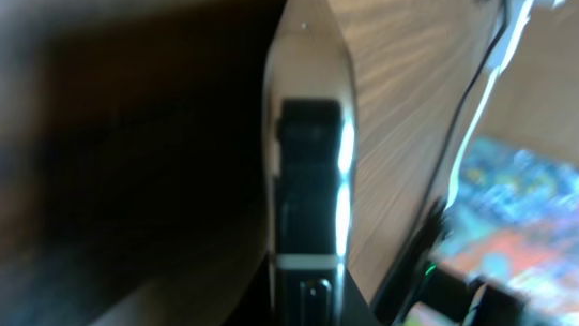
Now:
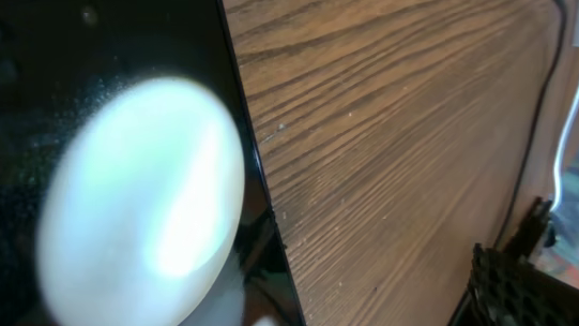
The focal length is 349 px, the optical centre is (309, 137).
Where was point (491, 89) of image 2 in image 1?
[432, 99]
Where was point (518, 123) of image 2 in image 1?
[440, 132]
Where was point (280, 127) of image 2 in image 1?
hidden
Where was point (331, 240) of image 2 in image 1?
hidden
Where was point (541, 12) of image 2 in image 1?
[473, 34]
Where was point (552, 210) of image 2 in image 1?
[447, 210]
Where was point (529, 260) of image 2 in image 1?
[429, 254]
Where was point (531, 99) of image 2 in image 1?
[452, 111]
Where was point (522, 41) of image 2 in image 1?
[458, 58]
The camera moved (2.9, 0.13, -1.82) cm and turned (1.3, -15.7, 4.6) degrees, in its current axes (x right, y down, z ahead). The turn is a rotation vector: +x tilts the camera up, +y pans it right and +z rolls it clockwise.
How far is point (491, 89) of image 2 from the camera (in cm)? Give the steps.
Same point in image 1: (432, 99)
Lens distortion: small
With the camera's turn undone = (432, 99) rotated by (-1.3, 15.7, -4.6) degrees = (550, 87)
Shift in x = 550 - 491 = 59 px
Pixels from centre = 550 - 309 = 241 px
Depth = (focal length * move right - pixels from centre * move ahead) / shift = (349 * 2.9 - 241 * (-1.82)) / 59 = (1012.1 - (-438.62)) / 59 = 1450.72 / 59 = 24.6 cm
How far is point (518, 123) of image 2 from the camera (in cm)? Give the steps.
Same point in image 1: (440, 132)
Lens distortion: small
With the camera's turn undone = (440, 132) rotated by (-1.3, 15.7, -4.6) degrees = (564, 123)
Shift in x = 564 - 518 = 46 px
Pixels from centre = 564 - 309 = 255 px
Depth = (focal length * move right - pixels from centre * move ahead) / shift = (349 * 2.9 - 255 * (-1.82)) / 46 = (1012.1 - (-464.1)) / 46 = 1476.2 / 46 = 32.1 cm
